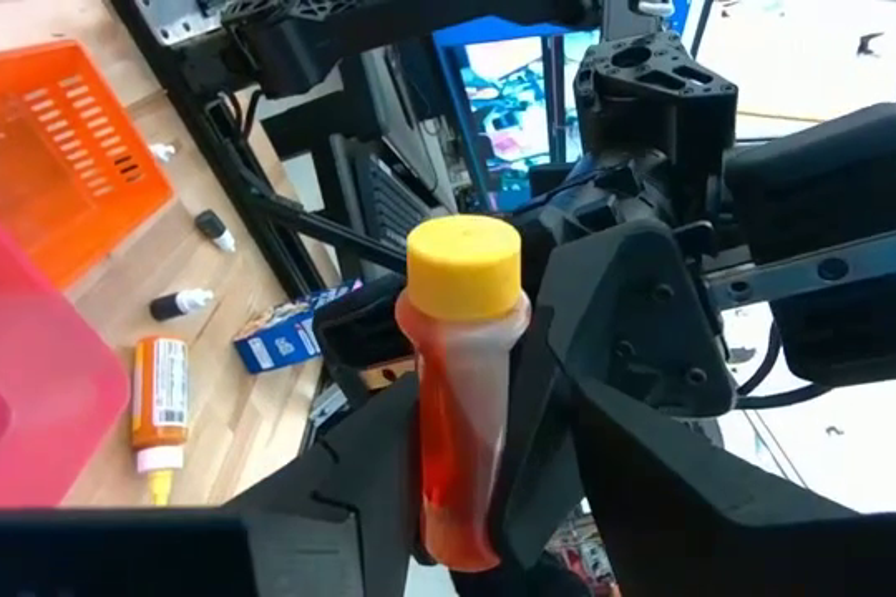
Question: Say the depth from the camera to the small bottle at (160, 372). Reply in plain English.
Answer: The image puts the small bottle at (160, 372) at a depth of 376 millimeters.

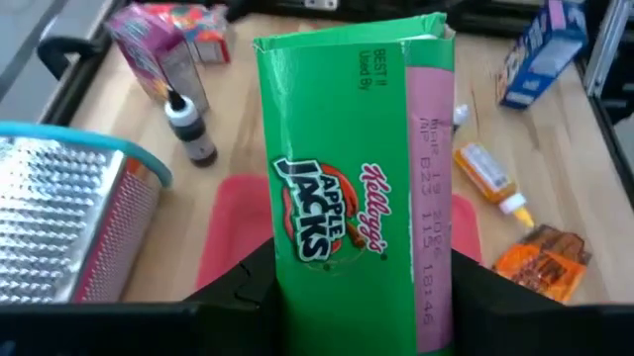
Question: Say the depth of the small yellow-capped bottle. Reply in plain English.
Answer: The image puts the small yellow-capped bottle at a depth of 383 millimeters.

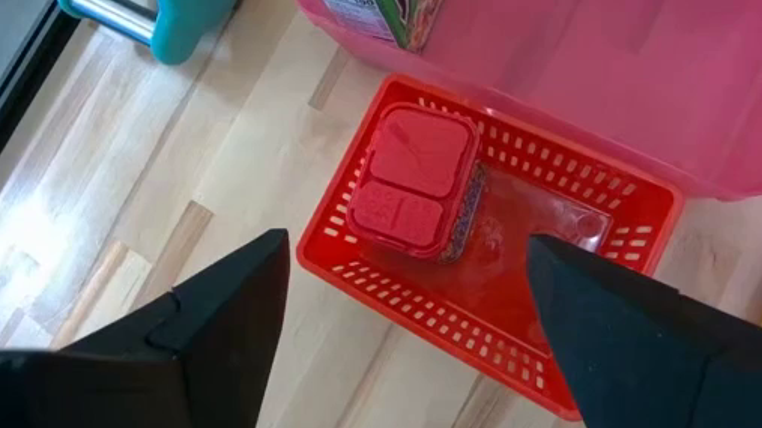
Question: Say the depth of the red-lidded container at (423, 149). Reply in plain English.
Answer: The image puts the red-lidded container at (423, 149) at a depth of 217 millimeters.

